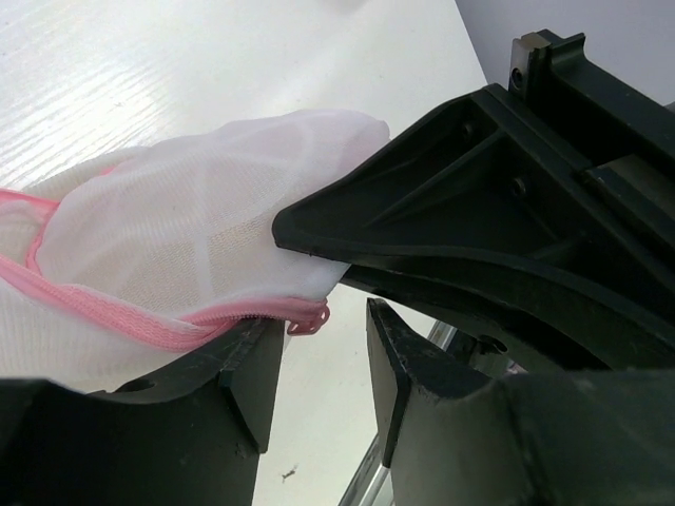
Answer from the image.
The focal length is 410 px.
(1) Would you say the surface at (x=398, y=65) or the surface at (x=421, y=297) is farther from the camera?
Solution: surface at (x=398, y=65)
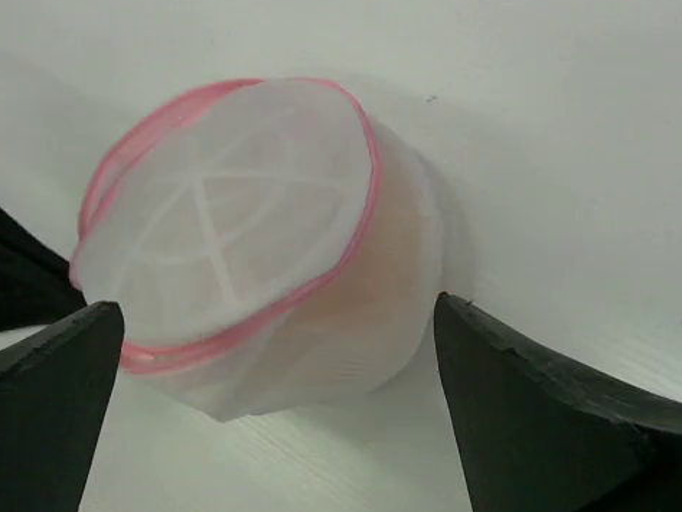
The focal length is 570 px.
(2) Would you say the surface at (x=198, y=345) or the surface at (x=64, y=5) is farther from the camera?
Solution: surface at (x=64, y=5)
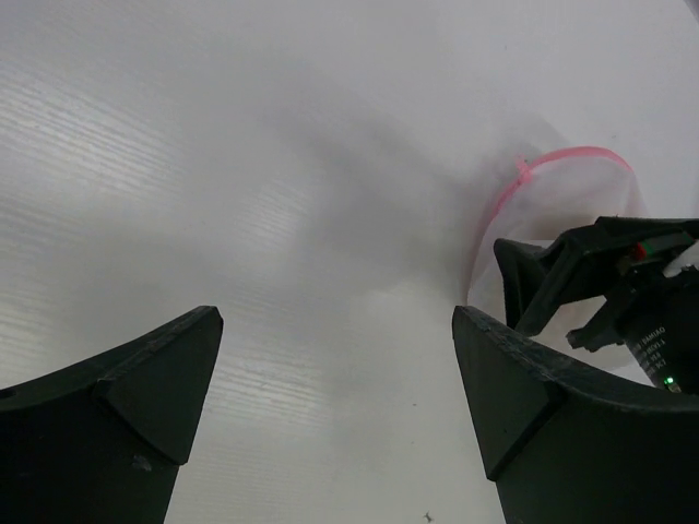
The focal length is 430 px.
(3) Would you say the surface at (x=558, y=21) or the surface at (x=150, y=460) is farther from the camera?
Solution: surface at (x=558, y=21)
